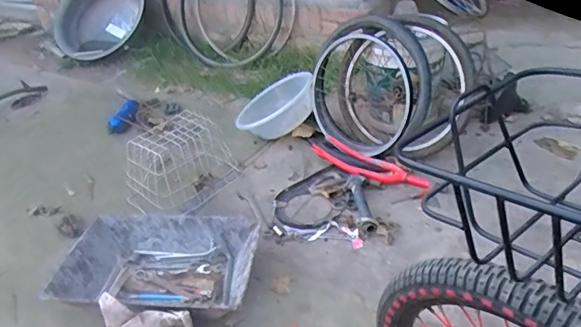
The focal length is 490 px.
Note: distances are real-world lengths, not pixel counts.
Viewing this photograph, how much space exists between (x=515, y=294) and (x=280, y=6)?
1835 millimetres

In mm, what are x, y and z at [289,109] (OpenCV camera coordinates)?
(-3, -184, 1671)

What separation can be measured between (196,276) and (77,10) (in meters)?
1.665

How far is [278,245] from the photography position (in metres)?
1.362

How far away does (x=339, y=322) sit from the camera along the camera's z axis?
1113 millimetres

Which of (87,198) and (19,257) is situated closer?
(19,257)

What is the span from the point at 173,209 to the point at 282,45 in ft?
3.643

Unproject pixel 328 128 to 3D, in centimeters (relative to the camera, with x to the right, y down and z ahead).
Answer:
(13.5, -12.6, 172.9)

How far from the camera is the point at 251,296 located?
1222mm

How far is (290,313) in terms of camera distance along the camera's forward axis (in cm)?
116.5

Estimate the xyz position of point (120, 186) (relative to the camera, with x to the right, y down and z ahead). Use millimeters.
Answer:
(-559, 77, 1602)

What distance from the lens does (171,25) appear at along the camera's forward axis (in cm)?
232.7

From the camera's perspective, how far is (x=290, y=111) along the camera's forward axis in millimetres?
1677

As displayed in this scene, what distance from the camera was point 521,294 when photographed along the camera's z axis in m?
0.521

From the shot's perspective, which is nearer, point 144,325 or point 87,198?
point 144,325

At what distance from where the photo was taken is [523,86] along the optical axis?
165.7cm

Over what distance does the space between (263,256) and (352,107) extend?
61.0 centimetres

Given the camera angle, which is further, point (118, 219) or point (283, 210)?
point (283, 210)

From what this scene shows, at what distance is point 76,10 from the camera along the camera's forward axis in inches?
91.49

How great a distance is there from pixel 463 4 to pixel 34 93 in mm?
1976

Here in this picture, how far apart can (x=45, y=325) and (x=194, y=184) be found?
0.529 meters

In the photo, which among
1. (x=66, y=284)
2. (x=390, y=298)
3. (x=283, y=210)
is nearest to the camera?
(x=390, y=298)

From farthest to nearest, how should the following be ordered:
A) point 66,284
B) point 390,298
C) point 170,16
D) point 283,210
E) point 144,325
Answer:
point 170,16
point 283,210
point 66,284
point 144,325
point 390,298
